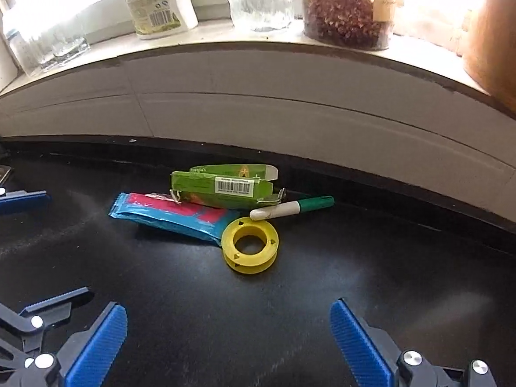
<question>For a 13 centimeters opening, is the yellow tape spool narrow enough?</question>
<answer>Yes</answer>
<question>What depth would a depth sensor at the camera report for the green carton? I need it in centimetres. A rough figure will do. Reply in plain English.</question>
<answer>Relative to the camera, the green carton sits at a depth of 26 centimeters.</answer>
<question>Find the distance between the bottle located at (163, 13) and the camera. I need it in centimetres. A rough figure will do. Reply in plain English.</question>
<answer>The camera sees the bottle located at (163, 13) at a depth of 21 centimeters.</answer>
